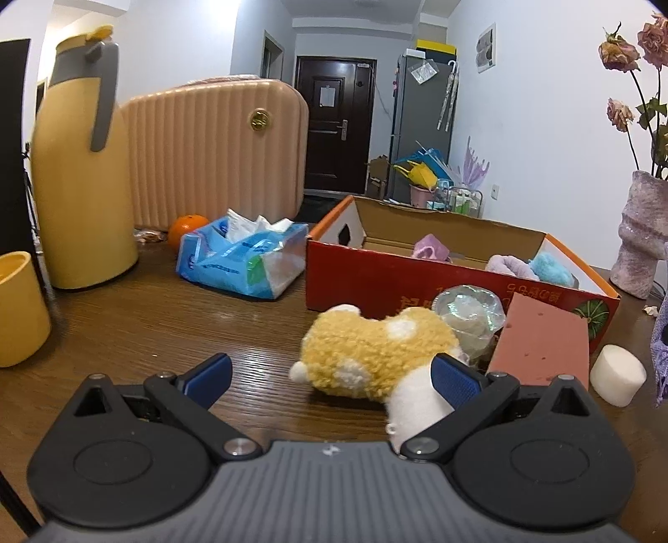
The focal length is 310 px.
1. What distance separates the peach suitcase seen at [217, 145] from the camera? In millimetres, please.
381 mm
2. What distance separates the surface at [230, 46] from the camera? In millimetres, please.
1977 mm
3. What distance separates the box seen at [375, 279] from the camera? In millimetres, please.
267 mm
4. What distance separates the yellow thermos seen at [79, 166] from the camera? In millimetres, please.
235 mm
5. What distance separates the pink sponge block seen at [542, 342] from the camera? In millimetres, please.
170 mm
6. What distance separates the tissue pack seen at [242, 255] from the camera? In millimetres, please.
307 mm
